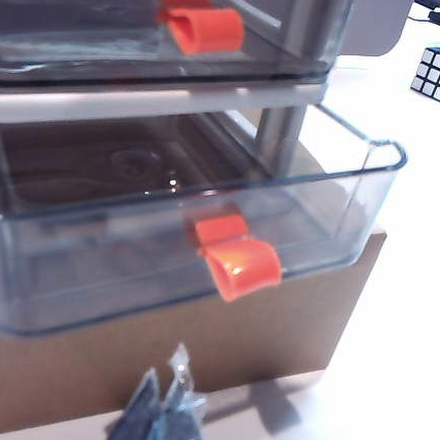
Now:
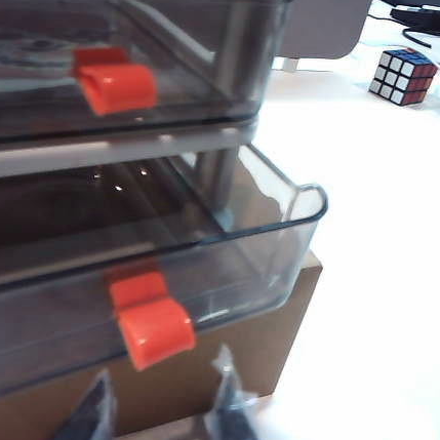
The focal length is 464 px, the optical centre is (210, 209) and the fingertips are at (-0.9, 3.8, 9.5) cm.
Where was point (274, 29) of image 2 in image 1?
out of view
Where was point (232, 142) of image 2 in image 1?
[302, 100]
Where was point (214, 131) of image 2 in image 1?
[287, 87]
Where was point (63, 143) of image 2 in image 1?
[146, 89]
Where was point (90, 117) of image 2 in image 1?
[175, 64]
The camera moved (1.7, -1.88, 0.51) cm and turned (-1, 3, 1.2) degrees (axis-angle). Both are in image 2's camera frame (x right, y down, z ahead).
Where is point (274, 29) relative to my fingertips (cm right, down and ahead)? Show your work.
Match in image 1: out of view, so can't triangulate
Depth by eye: about 13.9 cm
Right of the camera = (x - centre x) * depth / focal length = (274 - 210) * 13.9 / 464 = 1.9 cm
Down from the camera = (y - centre y) * depth / focal length = (29 - 209) * 13.9 / 464 = -5.4 cm
Offset = (right, down, depth) - fingertips = (1.9, -5.4, 13.9) - (-0.9, 3.8, 9.5) = (2.8, -9.2, 4.4) cm
If I closed now, would that point be between the fingertips? no
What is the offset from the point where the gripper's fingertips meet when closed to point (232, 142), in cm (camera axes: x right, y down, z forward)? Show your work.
Match in image 1: (302, 100)
Lens distortion: small
With the camera's turn undone = (302, 100) rotated by (1, -3, -1.2) degrees = (275, 91)
Parallax in y = 91 - 142 = -51 px
Pixels from centre = 91 - 209 = -118 px
Depth = (focal length * move down - pixels from centre * move ahead) / parallax = (464 * (-1.88) - (-118) * 0.51) / (-51) = (-872.32 - (-60.18)) / (-51) = -812.14 / (-51) = 15.9 cm
Right of the camera = (x - centre x) * depth / focal length = (232 - 210) * 15.9 / 464 = 0.8 cm
Down from the camera = (y - centre y) * depth / focal length = (142 - 209) * 15.9 / 464 = -2.3 cm
Offset = (right, down, depth) - fingertips = (0.8, -2.3, 15.9) - (-0.9, 3.8, 9.5) = (1.7, -6.1, 6.4) cm
If I closed now, would that point be between the fingertips? no
